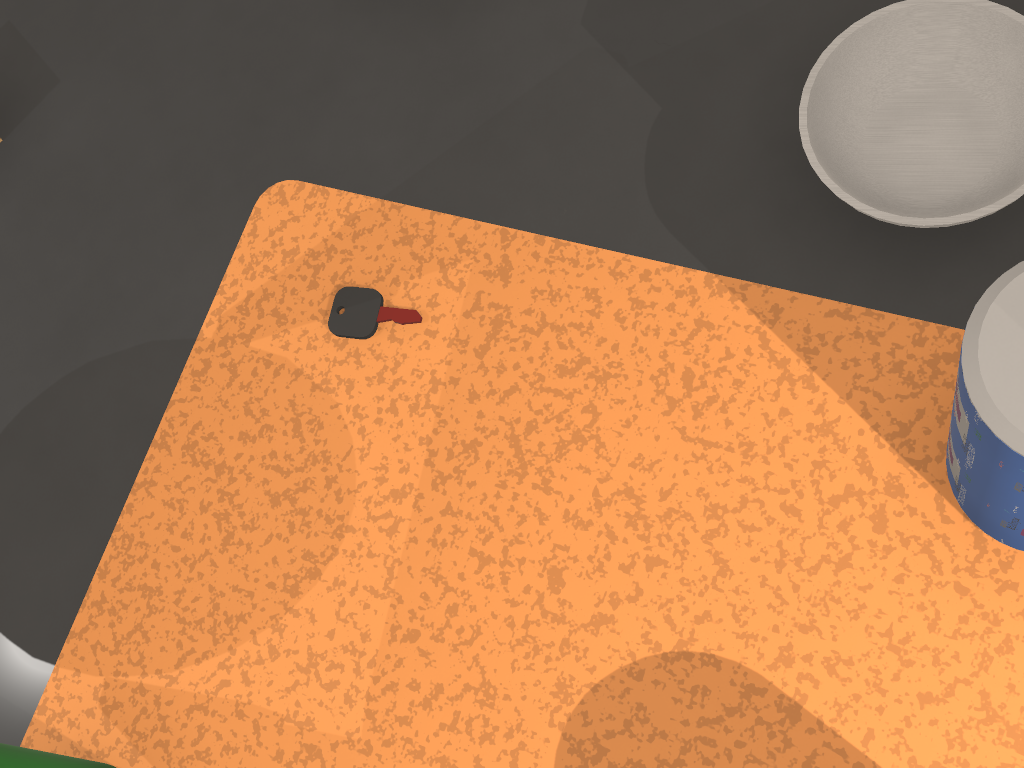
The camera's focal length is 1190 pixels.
depth diff the spot at pixel 507,434 - the spot at pixel 830,664 (metres) ... 0.06
the bowl @ 921,112 distance from lens (metres) ... 0.48
the spot at pixel 913,413-to-key @ 364,313 depth gap (metres) ... 0.08
lens-to-spot at pixel 884,147 distance (metres) ... 0.48
range the key @ 364,313 to the bowl @ 921,112 (metres) ... 0.25
range to the spot at pixel 826,133 (metres) ... 0.47
distance between the spot at pixel 884,147 and the spot at pixel 830,664 (metres) ... 0.20
